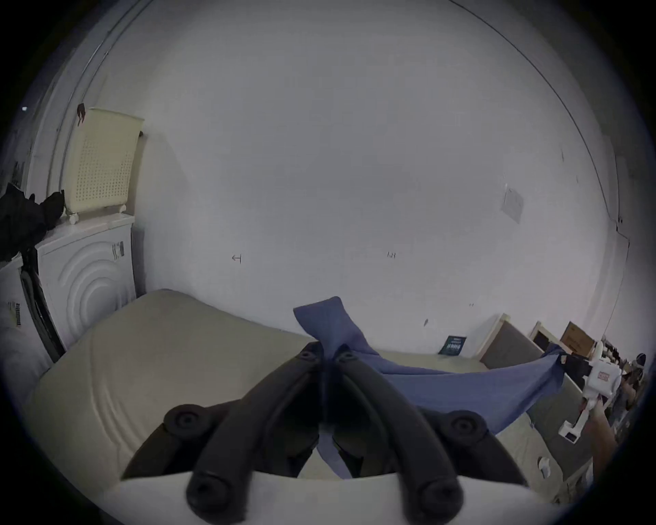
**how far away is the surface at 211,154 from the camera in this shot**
I'd say 659 millimeters.

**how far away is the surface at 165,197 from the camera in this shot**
I'd say 699 millimeters.

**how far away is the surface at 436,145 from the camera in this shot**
I'd say 666 millimeters.

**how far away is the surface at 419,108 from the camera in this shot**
I'd say 612 millimeters.

